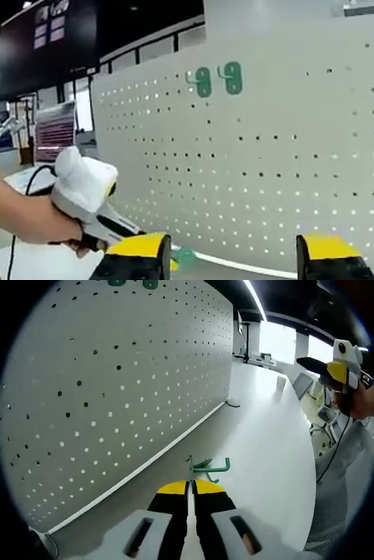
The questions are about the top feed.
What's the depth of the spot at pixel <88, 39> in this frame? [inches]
26.5 inches
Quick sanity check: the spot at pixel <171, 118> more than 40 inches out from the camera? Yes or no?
no
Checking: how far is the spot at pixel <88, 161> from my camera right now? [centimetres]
28.2 centimetres
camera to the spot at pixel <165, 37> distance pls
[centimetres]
407.4 centimetres
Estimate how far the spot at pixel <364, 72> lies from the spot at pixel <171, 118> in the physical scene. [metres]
0.298 metres
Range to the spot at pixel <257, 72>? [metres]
0.301 metres
